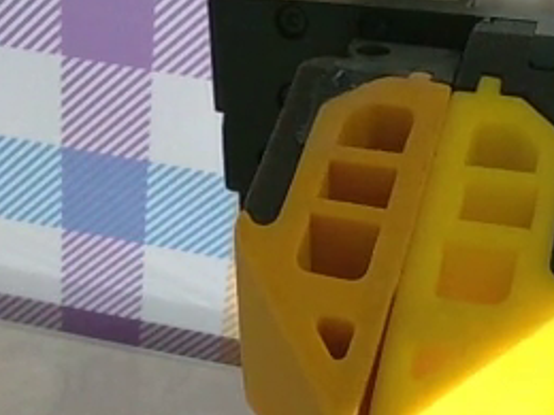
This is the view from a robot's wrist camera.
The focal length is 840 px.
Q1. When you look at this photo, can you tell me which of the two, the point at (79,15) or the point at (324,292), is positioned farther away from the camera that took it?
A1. point at (79,15)

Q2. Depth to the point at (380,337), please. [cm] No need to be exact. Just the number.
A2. 10

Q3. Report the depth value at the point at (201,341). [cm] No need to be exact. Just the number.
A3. 89

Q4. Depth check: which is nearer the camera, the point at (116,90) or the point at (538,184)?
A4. point at (538,184)

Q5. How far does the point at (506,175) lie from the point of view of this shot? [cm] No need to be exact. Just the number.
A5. 12

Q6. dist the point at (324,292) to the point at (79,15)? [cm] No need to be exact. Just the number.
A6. 73

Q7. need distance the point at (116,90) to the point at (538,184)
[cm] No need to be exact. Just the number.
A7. 73

